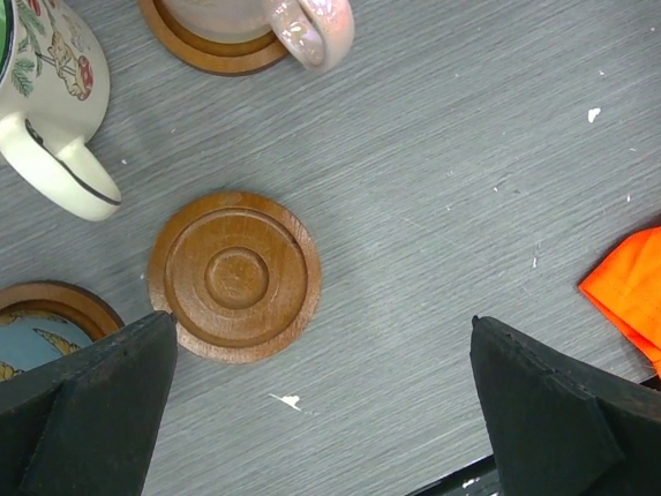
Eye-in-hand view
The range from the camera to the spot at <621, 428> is 71 mm.
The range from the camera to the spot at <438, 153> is 328 mm.
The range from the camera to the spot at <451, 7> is 321 mm.
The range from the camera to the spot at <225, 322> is 318 mm.
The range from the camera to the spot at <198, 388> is 329 mm.
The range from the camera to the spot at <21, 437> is 73 mm.
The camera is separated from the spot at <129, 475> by 112 mm.
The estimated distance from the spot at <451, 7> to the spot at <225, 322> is 248 mm.
